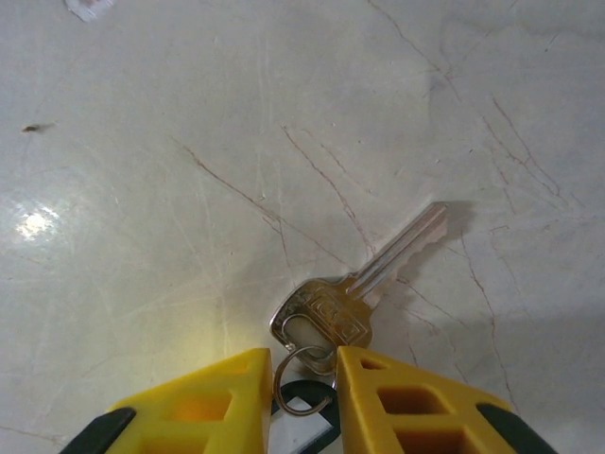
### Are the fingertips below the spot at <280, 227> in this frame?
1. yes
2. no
1.

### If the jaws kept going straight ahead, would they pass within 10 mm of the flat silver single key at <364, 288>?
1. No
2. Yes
1.

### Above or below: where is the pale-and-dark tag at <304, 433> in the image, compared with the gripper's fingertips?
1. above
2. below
2.

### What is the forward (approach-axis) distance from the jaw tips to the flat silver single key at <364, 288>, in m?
0.010 m

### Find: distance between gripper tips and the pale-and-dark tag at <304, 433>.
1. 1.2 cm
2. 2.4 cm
2.

